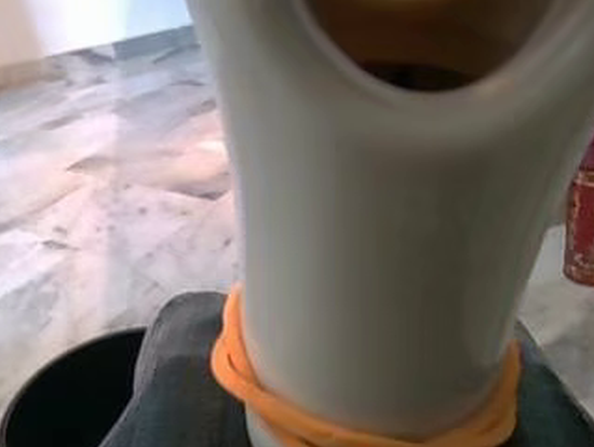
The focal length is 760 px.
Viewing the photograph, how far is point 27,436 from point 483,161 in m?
0.946

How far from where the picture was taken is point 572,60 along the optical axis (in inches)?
2.86

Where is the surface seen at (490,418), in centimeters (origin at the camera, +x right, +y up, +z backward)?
(1.6, -1.6, -6.3)

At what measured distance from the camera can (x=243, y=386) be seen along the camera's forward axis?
0.062 meters

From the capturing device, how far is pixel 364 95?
0.072 m

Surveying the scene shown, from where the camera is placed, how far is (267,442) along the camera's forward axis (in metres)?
0.063

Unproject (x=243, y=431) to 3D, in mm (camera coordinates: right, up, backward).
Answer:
(-5, -19, -67)

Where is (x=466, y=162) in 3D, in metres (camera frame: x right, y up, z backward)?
(0.016, 0.006, -0.073)

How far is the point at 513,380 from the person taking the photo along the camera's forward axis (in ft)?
0.218

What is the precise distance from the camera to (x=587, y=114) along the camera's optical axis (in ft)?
0.251

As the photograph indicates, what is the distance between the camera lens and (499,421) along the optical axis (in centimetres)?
6.4

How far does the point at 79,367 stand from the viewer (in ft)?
3.225

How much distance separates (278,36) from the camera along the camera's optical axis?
0.069 metres
